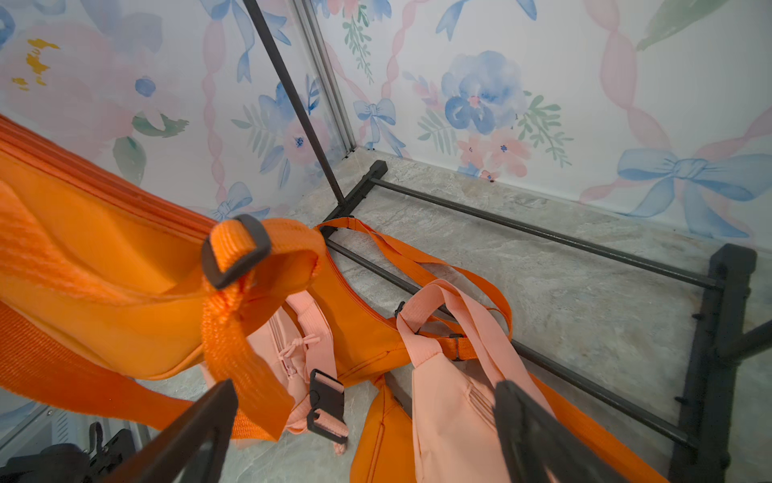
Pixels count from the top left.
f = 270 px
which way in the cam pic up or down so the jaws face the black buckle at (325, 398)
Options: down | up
down
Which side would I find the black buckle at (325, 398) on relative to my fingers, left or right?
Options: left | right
left
